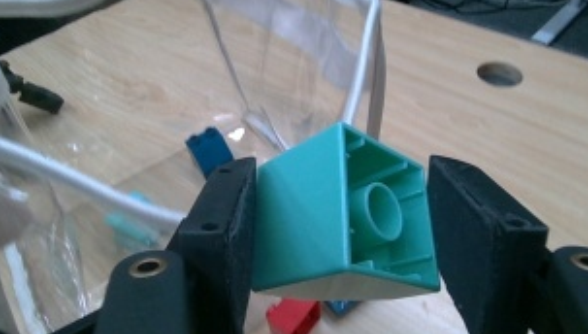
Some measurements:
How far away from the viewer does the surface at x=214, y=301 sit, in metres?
0.072 m

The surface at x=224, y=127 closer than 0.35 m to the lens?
nope

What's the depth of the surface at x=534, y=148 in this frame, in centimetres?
38.5 cm

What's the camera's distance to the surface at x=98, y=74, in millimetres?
529 mm

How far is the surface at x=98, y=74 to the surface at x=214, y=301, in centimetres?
53.0 cm

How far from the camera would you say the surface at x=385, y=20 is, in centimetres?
56.6 cm

